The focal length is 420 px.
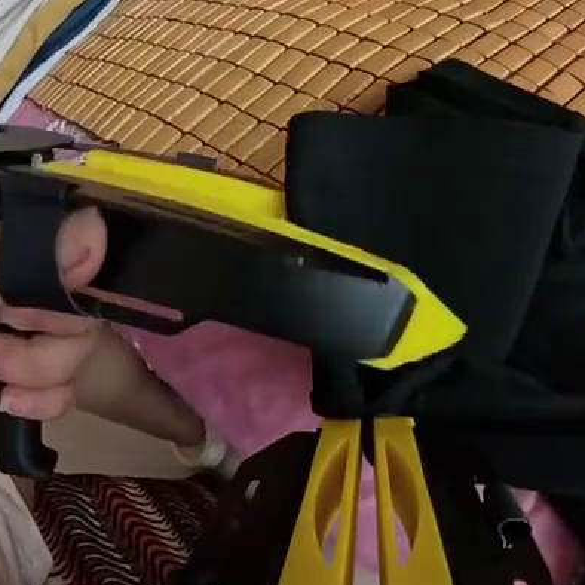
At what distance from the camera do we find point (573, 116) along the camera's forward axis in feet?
0.687

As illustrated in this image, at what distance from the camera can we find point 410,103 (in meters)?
0.247

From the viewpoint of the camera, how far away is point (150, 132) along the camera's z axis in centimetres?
32.0

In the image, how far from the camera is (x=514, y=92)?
23.0cm
